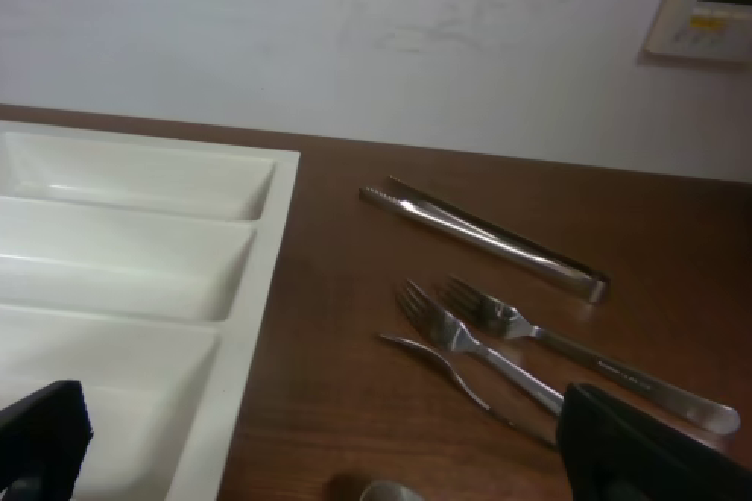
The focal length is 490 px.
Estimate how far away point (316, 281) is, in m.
0.374
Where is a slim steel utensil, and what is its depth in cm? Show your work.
Position in the image: (415, 204)
Opposite edges: (388, 193), (606, 291)
Size in the image = √((606 - 388)² + (291 - 193)²) = 239 px
Physical size ≈ 20.8 cm
Distance from the camera = focal length × physical size / size in the image = 490 × 20.8 / 239 = 42.6 cm
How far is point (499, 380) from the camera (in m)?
0.307
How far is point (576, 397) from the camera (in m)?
0.089
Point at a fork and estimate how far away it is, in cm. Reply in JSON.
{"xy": [496, 318], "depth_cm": 34.3}
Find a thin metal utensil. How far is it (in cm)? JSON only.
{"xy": [407, 343], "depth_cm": 32.5}
